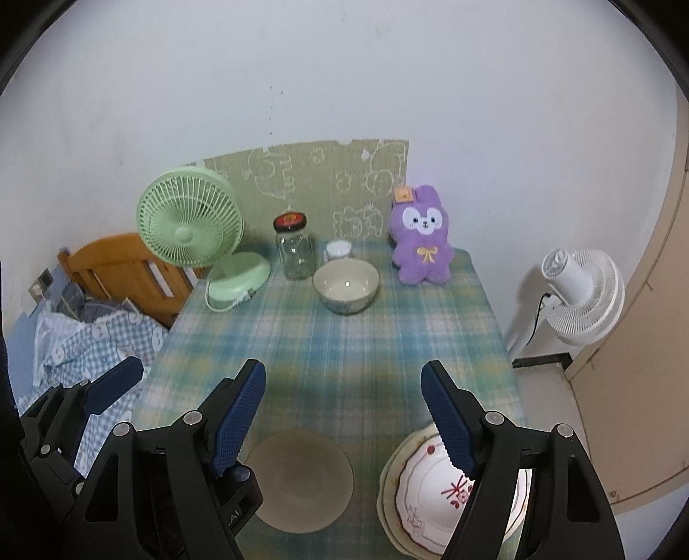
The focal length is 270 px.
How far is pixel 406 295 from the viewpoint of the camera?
55.1cm

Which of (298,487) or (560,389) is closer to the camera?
(298,487)

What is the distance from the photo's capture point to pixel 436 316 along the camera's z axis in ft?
1.656

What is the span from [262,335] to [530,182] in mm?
744

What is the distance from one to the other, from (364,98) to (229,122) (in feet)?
1.013

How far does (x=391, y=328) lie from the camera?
493mm

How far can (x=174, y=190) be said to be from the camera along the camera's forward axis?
350 mm

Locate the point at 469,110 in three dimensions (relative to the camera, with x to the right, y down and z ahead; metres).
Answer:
(0.276, -0.404, 0.425)

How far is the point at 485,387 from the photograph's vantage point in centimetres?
38.3

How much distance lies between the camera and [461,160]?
513 millimetres

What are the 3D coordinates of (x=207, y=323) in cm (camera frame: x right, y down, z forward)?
(-29.6, 6.1, 52.7)

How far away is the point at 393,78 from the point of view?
15.77 inches

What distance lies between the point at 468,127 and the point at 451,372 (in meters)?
0.515

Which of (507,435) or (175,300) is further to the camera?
(175,300)

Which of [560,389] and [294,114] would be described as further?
[560,389]

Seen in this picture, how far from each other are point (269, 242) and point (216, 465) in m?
0.697

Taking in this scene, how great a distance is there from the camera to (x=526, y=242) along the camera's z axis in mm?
637
